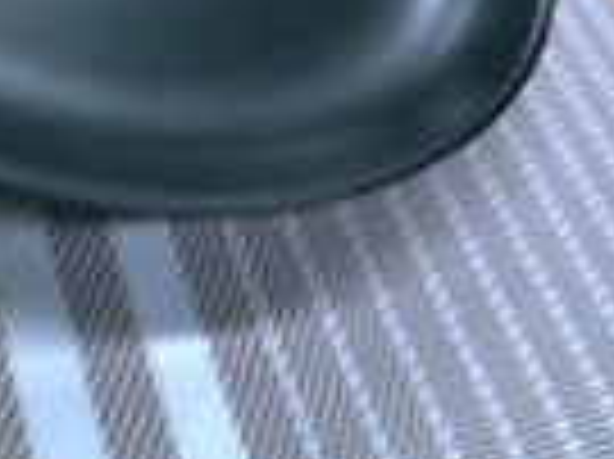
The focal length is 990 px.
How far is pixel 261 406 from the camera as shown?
170 mm

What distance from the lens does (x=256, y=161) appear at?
183mm

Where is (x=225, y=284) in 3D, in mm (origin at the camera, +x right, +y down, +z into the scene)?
(-15, 10, 180)

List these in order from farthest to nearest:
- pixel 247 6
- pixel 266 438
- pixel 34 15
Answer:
pixel 247 6
pixel 34 15
pixel 266 438

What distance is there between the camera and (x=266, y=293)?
0.599ft

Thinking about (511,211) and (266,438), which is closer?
(266,438)

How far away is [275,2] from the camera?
219mm

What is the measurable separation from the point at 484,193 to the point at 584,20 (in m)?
0.08

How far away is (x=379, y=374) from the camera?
18.3 centimetres

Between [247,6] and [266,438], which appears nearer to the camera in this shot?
[266,438]

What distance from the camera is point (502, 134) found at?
22.9 centimetres

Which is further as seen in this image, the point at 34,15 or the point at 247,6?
the point at 247,6

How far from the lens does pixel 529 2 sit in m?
0.21

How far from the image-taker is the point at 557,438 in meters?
0.19

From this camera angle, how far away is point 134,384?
164 millimetres

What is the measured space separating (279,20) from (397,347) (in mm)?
77

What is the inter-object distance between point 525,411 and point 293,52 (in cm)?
8.7

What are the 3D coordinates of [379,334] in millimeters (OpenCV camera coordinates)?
(13, 19, 188)

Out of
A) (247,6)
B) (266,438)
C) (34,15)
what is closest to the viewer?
(266,438)

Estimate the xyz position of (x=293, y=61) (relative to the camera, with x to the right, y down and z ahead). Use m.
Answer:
(-0.003, -0.036, 0.210)

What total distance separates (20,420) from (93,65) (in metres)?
0.07

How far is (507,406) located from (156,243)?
0.236 feet
